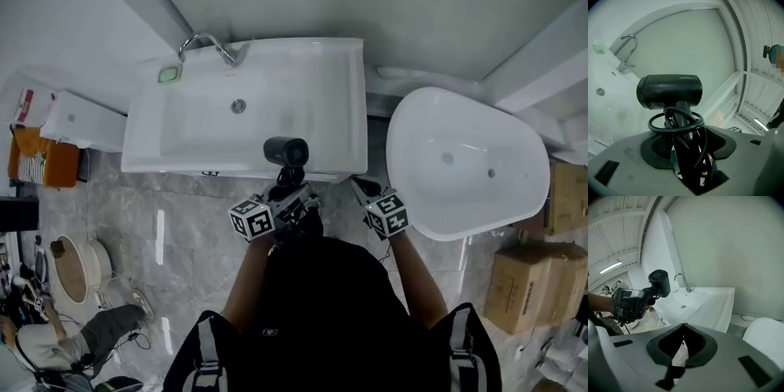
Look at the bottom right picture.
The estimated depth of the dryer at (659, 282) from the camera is 0.180 metres.
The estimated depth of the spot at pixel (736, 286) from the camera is 0.488 metres.
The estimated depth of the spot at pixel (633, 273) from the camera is 2.795 metres.
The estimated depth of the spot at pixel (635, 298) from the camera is 0.134 metres.
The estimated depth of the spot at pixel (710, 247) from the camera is 0.485 metres.
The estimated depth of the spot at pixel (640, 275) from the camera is 3.104 metres.
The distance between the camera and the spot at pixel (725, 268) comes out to 0.492 metres.
